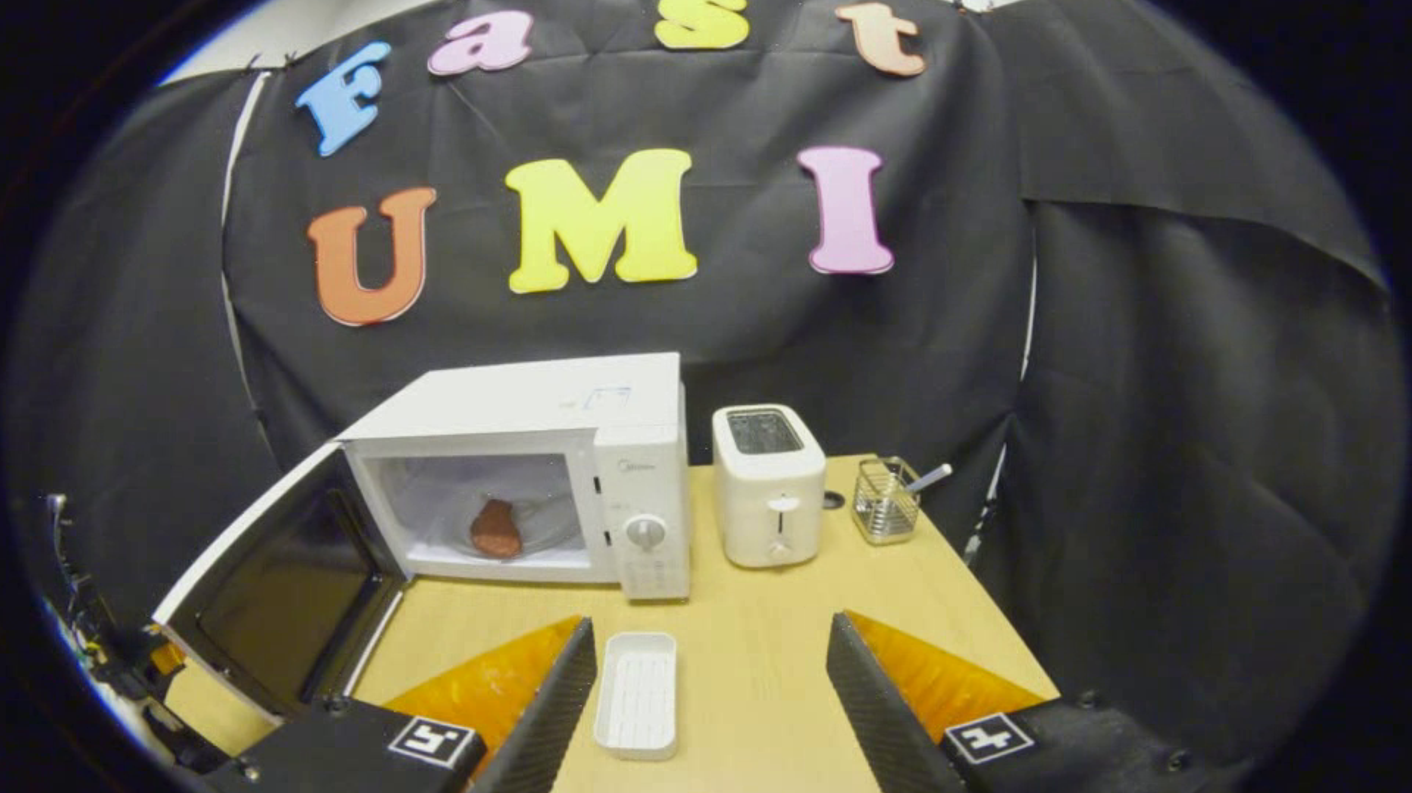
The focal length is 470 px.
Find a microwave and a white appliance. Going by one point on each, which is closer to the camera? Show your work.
Microwave: at (507, 472), depth ≈ 68.1 cm
White appliance: at (769, 457), depth ≈ 54.5 cm
Compare the depths: 54.5 < 68.1
Answer: white appliance
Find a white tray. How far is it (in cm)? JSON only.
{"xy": [638, 652], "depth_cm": 43.8}
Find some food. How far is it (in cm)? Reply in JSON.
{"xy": [494, 530], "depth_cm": 56.3}
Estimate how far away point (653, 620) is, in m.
0.50
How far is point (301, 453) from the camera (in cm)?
88.5
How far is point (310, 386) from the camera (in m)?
0.83
